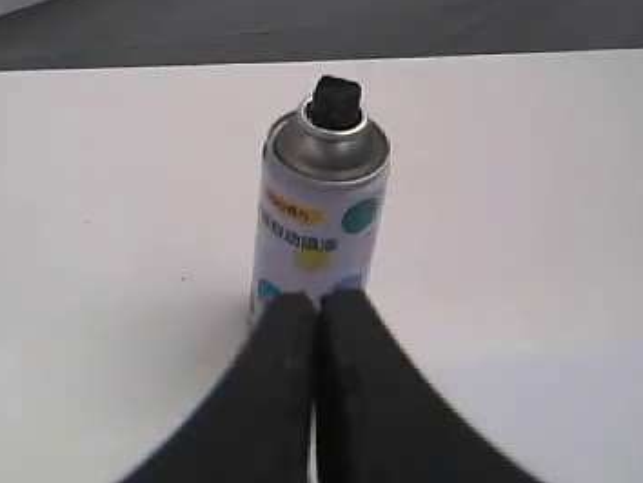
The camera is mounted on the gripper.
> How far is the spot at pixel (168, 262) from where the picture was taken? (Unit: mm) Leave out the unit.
525
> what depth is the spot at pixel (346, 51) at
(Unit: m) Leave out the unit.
1.050
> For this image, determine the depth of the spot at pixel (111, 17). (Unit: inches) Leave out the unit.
36.4
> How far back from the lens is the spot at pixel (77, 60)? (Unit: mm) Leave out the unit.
951
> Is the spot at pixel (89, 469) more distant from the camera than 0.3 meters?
Yes
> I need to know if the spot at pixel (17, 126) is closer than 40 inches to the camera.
Yes
